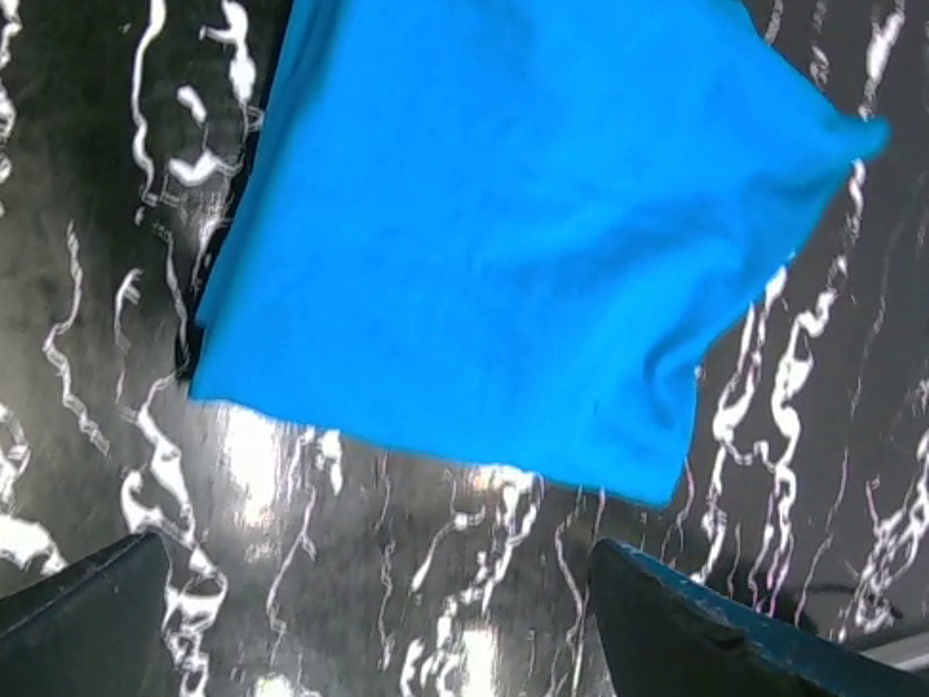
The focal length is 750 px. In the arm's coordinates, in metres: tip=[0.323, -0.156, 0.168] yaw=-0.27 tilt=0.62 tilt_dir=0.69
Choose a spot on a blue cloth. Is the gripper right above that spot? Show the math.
Blue cloth: pixel (517, 203)
Going straight down, the gripper lands at: (236, 385)
Gap right in the picture ≈ 0.106 m
Gap up in the picture ≈ 0.062 m
Picture right, in the arm's axes = (cos(yaw), sin(yaw)) = (cos(-0.27), sin(-0.27)) = (0.964, -0.267)
Picture up, in the arm's axes = (-sin(yaw), cos(yaw)) = (0.267, 0.964)
Move = gap right × picture right + gap up × picture up = 0.106 × (0.964, -0.267) + 0.062 × (0.267, 0.964) = (0.119, 0.031) m
Goal = tip + move = (0.323, -0.156) + (0.119, 0.031) = (0.442, -0.125) m
Distance to move = √(0.119² + 0.031²) = 0.123 m
Lined up (within 0.02 m)? 0.123 ≥ 0.02, so no
